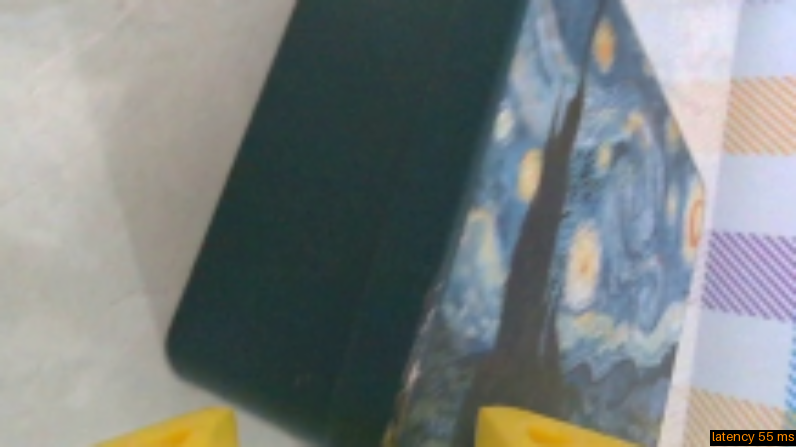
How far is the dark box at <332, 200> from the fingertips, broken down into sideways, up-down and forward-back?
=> Left by 0.5 centimeters, then up by 2.0 centimeters, then forward by 4.8 centimeters.
